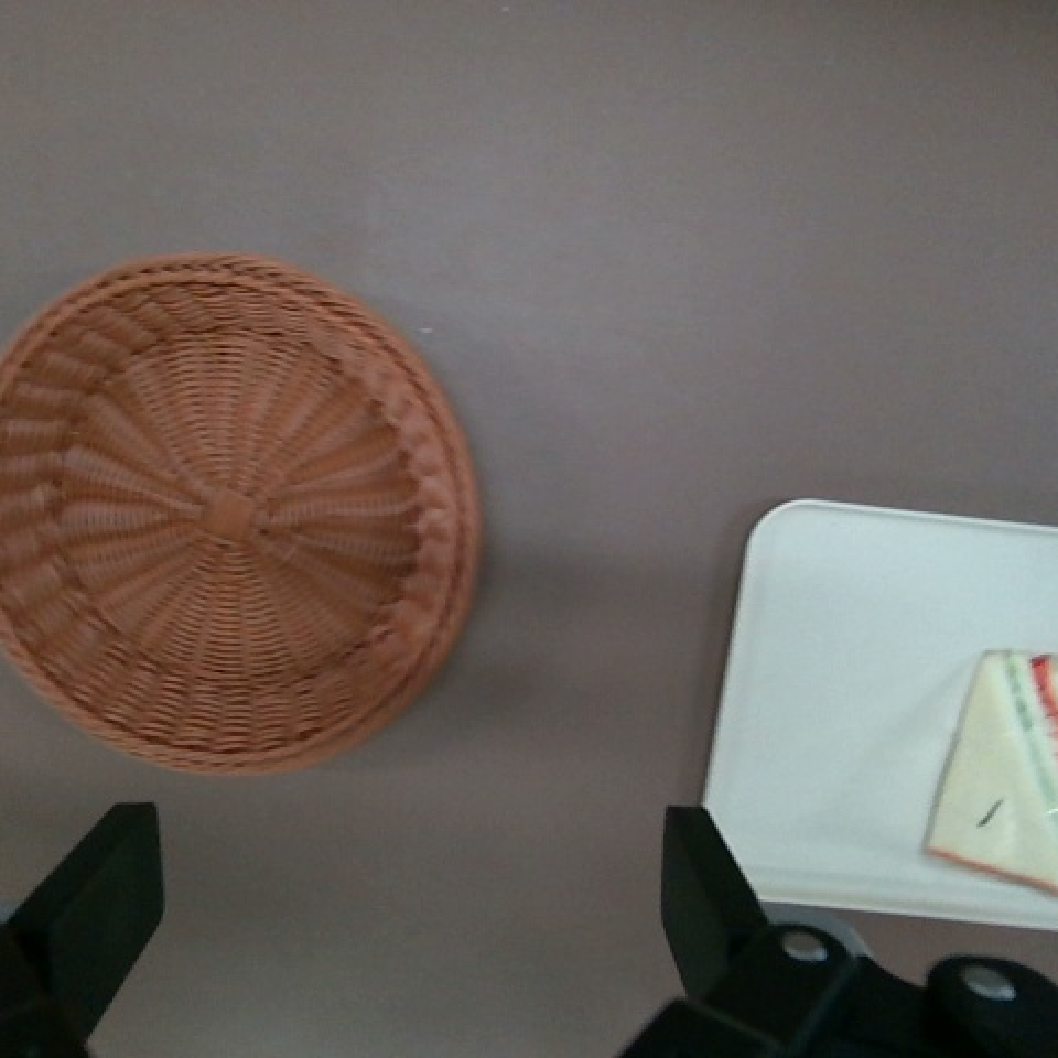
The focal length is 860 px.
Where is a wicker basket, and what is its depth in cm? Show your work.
Pixel: (219, 523)
Endpoints: (218, 256), (218, 770)
Apparent size = 770 − 256 = 514 px
True size ≈ 28.7 cm
Distance from the camera = focal length × true size / apparent size = 860 × 28.7 / 514 = 48.0 cm
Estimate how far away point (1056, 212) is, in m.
0.493
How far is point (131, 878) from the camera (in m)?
0.137
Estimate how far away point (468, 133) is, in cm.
48.6
